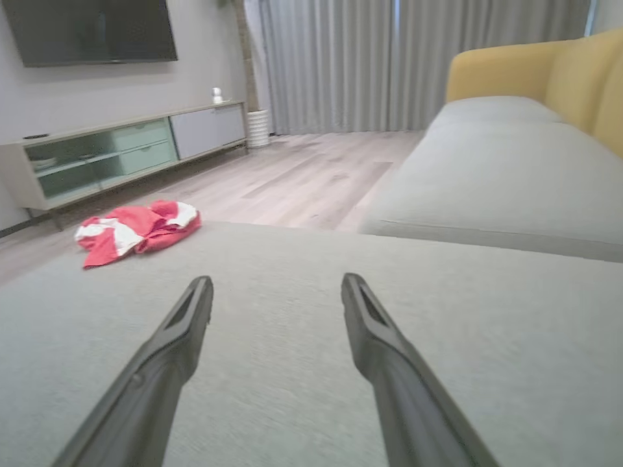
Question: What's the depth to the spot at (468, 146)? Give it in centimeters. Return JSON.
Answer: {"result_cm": 100.0}

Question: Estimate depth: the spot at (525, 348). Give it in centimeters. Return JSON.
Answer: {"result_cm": 26.3}

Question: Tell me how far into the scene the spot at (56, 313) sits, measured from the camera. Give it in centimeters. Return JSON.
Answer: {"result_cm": 35.1}

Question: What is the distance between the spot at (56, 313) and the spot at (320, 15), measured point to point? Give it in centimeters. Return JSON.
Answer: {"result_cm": 395.3}

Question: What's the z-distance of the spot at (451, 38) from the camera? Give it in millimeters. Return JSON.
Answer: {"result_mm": 3170}

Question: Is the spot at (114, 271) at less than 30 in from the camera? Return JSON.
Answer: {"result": true}

